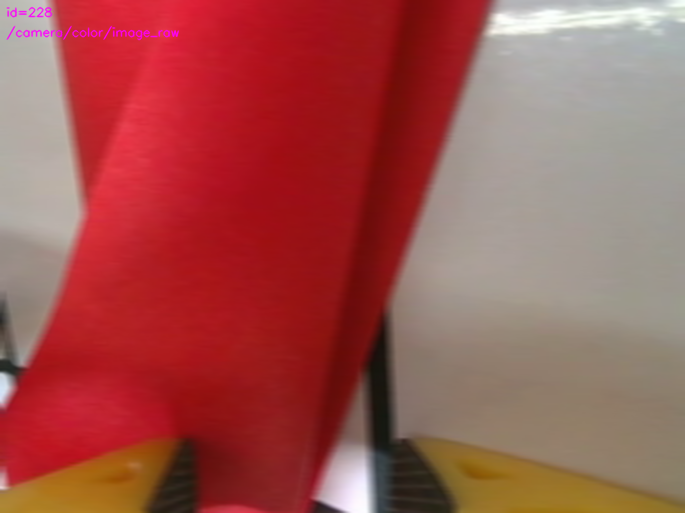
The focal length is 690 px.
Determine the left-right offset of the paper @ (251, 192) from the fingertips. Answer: Close to 6 mm to the left.
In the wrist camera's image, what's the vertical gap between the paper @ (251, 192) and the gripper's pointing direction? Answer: Shift 43 mm up to line up.
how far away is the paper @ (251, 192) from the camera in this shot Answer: Somewhere near 72 mm.
